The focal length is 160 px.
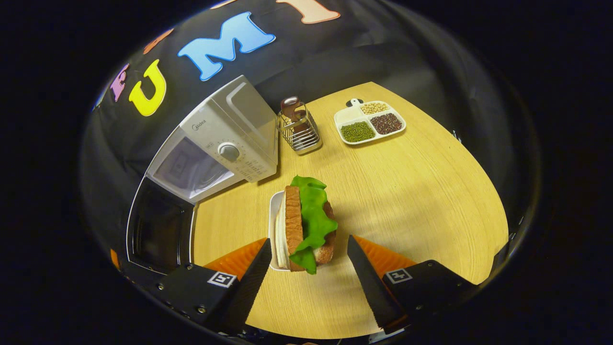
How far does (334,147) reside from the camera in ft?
1.110

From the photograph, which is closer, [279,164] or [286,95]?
[279,164]

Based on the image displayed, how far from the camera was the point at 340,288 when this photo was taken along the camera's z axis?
0.556ft

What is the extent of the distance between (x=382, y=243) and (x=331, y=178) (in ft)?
0.551

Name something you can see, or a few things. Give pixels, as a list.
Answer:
- white plate (274, 224)

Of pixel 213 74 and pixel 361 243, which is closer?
pixel 361 243

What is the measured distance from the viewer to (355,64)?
40.4cm

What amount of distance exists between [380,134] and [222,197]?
0.477 m

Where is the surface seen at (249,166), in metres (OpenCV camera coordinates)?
(-0.126, -0.024, 0.318)

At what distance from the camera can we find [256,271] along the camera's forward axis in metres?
0.089

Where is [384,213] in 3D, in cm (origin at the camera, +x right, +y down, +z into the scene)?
(12.2, 6.9, 21.3)

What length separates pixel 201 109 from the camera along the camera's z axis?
186 mm

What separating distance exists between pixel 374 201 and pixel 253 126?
30.4 cm

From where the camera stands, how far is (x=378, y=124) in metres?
0.299

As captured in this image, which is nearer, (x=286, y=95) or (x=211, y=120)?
(x=211, y=120)

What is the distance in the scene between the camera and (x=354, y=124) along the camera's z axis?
330 mm

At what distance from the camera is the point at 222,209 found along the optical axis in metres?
0.397

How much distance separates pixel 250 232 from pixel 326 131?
33.5cm
